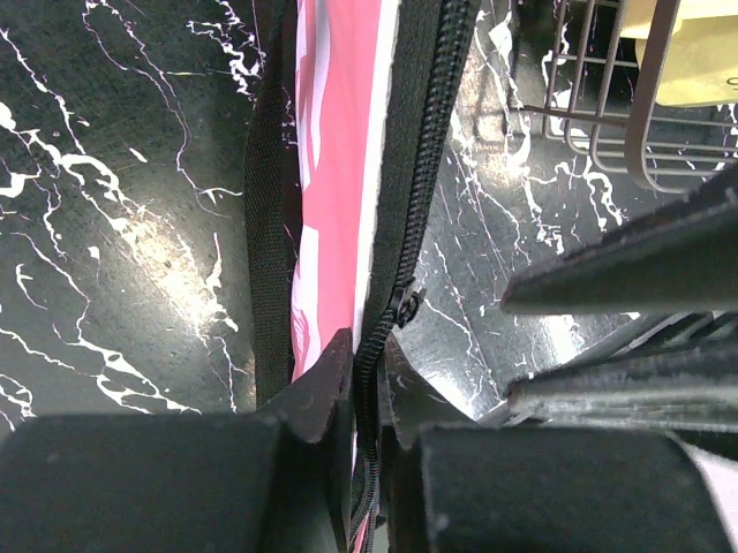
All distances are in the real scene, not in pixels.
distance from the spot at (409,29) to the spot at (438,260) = 24 cm
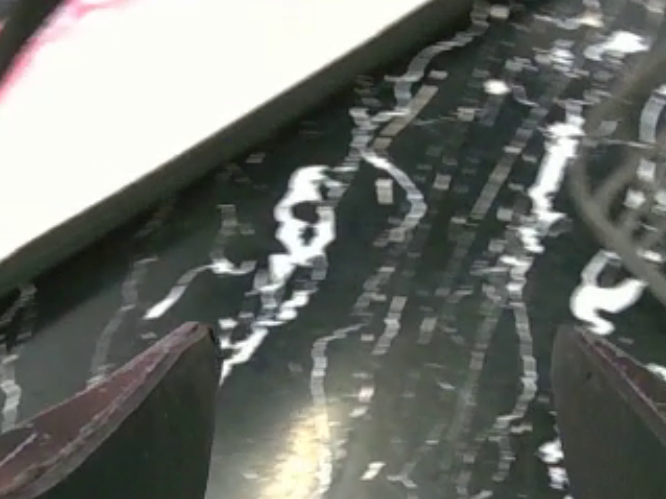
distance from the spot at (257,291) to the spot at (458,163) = 10 cm
